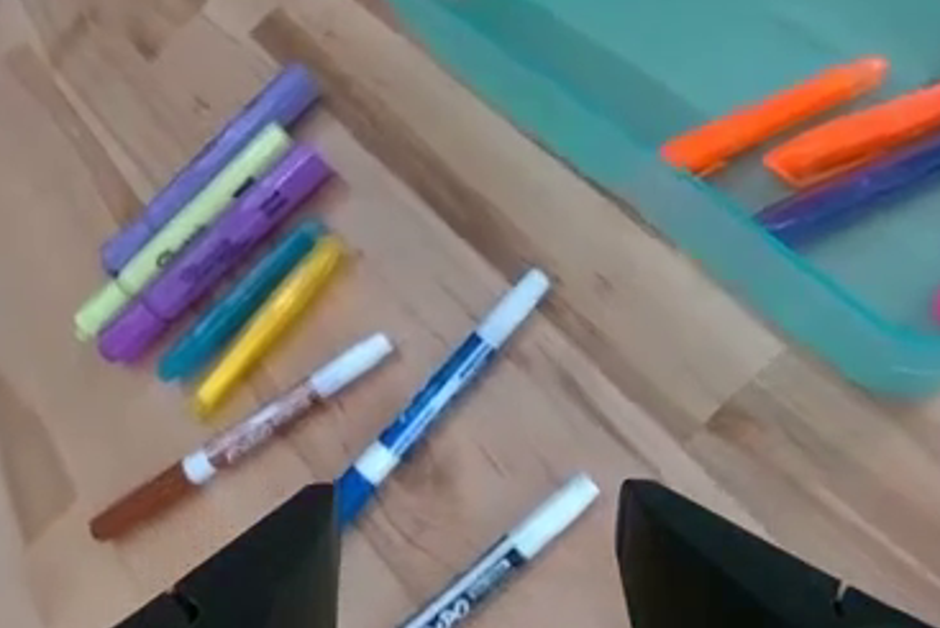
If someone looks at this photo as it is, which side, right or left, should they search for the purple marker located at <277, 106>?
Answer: left
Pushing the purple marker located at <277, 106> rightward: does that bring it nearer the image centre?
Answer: yes
